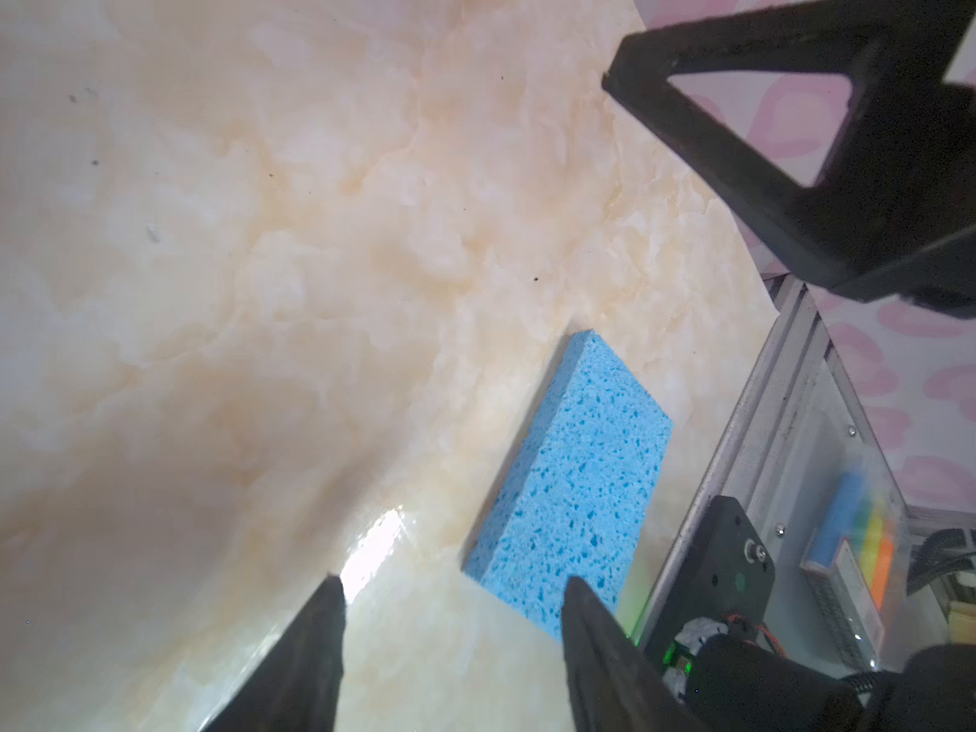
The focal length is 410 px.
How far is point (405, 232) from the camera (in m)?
0.169
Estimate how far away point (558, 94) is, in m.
0.224
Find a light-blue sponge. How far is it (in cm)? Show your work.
Position in the image: (566, 516)
Opposite edges: (525, 616), (636, 379)
Apparent size = sqrt((636 - 525)^2 + (616 - 379)^2) = 262 px
Physical size ≈ 11.7 cm
Depth = focal length * physical size / apparent size = 410 * 11.7 / 262 = 18.3 cm
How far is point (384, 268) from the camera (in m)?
0.163
